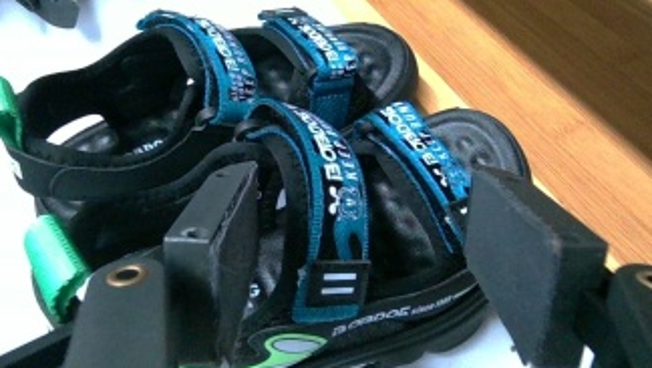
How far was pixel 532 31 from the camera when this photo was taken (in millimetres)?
255

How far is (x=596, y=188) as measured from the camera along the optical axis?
7.83 inches

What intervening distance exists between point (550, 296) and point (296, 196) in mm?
72

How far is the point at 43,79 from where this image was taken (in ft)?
0.525

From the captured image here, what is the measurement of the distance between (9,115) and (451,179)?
5.68 inches

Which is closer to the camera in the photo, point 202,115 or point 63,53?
point 202,115

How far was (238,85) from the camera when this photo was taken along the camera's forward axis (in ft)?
0.510

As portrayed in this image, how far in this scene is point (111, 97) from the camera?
189mm

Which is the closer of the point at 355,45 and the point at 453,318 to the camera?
the point at 453,318

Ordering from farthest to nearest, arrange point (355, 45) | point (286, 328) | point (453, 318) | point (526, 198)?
point (355, 45)
point (453, 318)
point (286, 328)
point (526, 198)

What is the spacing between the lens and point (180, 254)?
7.0 cm

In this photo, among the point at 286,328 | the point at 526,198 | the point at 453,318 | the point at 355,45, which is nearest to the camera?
the point at 526,198

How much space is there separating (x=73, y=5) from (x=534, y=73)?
0.877 feet

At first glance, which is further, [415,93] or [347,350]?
[415,93]

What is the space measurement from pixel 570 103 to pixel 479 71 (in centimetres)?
4.9

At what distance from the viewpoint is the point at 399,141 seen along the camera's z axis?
0.155 meters

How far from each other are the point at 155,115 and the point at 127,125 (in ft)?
0.044

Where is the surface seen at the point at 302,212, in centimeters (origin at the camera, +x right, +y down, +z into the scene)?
(-0.7, 0.8, 12.4)

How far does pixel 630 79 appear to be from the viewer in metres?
0.230

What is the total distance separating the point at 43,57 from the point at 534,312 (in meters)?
0.334

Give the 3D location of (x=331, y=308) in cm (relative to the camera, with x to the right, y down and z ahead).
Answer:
(0.1, 3.5, 12.6)

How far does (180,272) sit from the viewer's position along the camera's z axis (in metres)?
0.071

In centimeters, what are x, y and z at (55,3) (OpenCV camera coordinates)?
(-15.7, -10.5, 24.5)
